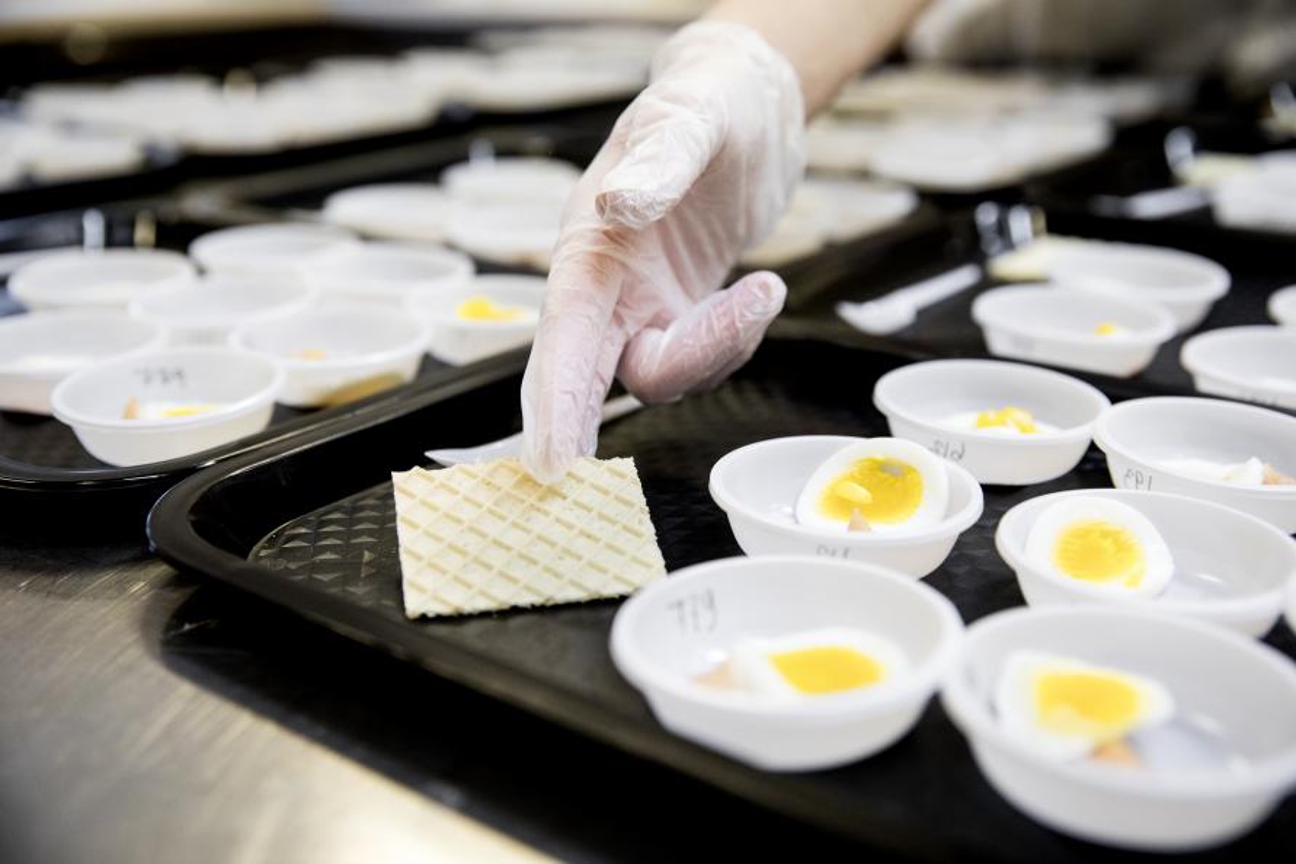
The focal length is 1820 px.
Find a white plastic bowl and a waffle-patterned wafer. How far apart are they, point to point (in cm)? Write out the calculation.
White plastic bowl: at (768, 614), depth ≈ 54.6 cm
Waffle-patterned wafer: at (522, 537), depth ≈ 59.0 cm
Gap in the image plane ≈ 8.0 cm
Depth gap = 59.0 − 54.6 = 4.4 cm
Distance = √(gap in the image plane² + depth gap²) = √(8.0² + 4.4²) = 9.1 cm
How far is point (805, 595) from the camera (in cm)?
54.4
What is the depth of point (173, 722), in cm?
52.9
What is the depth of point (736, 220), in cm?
75.7
